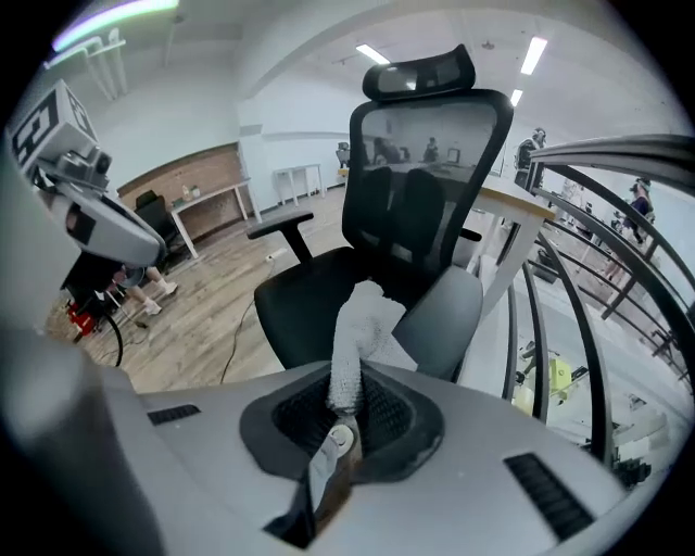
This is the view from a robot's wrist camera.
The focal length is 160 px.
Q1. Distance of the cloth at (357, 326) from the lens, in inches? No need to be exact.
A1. 4

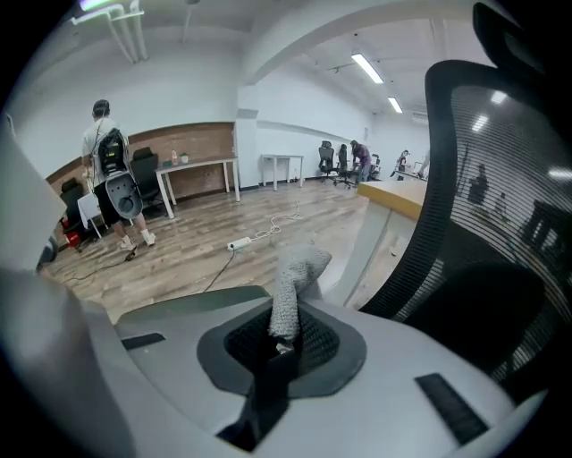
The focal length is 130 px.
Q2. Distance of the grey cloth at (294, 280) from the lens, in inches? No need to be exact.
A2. 4

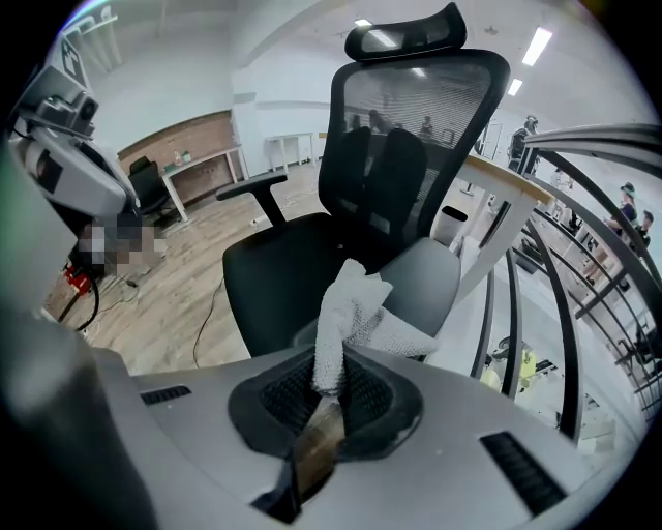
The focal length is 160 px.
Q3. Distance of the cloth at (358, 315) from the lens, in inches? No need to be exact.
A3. 5

